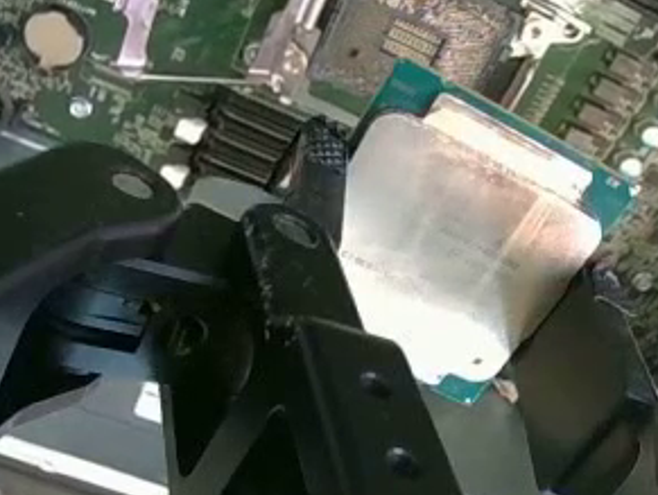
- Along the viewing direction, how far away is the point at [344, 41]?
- 0.311 m
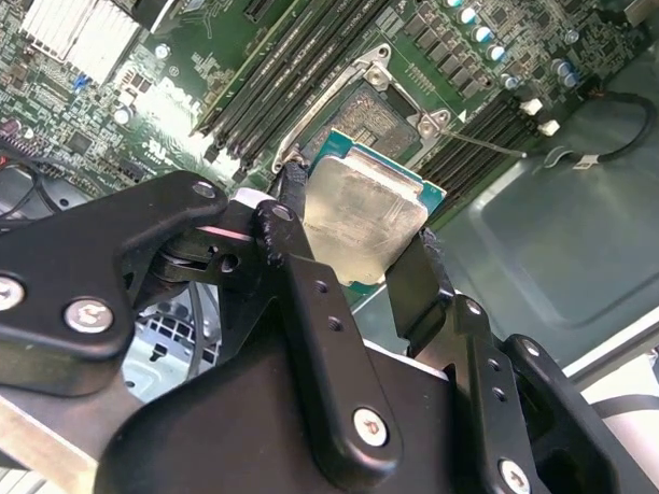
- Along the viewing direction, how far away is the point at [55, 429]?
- 0.054 m
